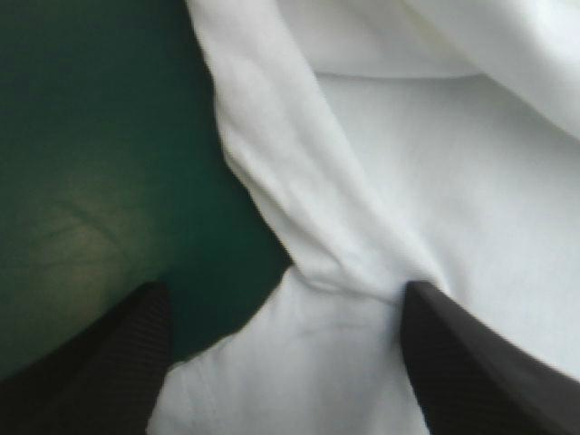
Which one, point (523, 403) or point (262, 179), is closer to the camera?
point (523, 403)

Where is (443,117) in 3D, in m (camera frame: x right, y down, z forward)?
(0.042, -0.021, 0.120)

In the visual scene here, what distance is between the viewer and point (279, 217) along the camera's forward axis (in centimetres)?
11.6

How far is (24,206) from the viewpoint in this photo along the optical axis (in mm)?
118

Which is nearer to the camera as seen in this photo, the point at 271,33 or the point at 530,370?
the point at 530,370

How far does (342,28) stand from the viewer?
11.4 centimetres

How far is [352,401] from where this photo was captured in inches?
4.83

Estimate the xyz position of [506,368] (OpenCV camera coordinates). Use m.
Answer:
(0.037, 0.030, 0.077)

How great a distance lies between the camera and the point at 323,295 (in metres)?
0.120

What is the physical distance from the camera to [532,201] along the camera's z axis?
121 millimetres

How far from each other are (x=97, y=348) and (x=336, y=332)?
0.204 ft

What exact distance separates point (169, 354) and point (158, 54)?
0.256 ft

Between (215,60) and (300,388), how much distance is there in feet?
0.290

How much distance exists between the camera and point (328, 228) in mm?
113

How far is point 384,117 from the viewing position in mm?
120

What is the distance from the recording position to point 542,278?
0.122 meters

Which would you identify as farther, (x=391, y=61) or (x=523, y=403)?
(x=391, y=61)

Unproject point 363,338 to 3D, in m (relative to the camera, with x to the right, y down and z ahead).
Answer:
(0.021, 0.039, 0.121)

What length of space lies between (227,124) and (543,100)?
79 millimetres

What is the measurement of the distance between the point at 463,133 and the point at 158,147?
8.1cm

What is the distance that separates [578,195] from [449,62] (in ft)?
0.165
